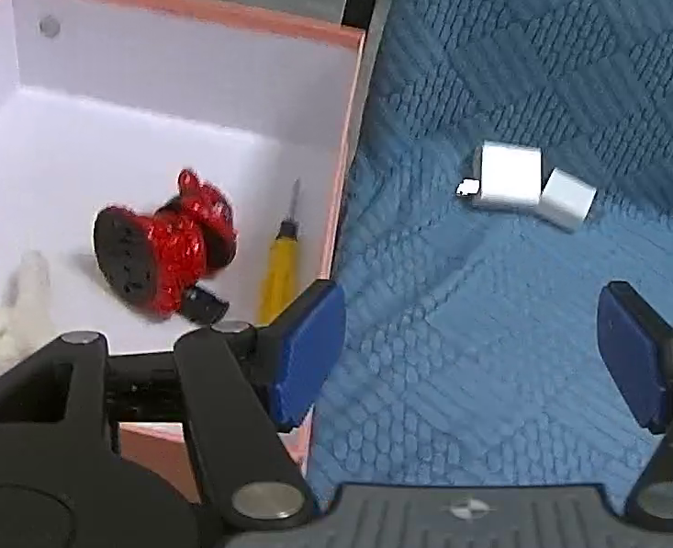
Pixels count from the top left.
Estimate the extra distance from the camera to the point at 668,65 compared with the point at 356,511. Report lengths in cm. Answer: 45.3 cm
Tell me the distance between the camera and the point at 407,455. Report lengths in cm. Answer: 44.9 cm
The point at 487,224 vs the point at 589,387: how much deeper into the scene is the first? Report lengths in cm. Answer: 9.0 cm
Find the distance between the point at 380,13 and the camera. Report lengths in cm. Answer: 54.5 cm
Next, the distance between the point at 89,257 and the point at 668,65. Report lengths in cm. Answer: 49.3 cm
Checking: how far is the point at 380,13 from the point at 407,455? Report lengths in cm. Answer: 34.7 cm
What's the depth to the point at 89,257? Report lengths in cm. Answer: 50.2 cm
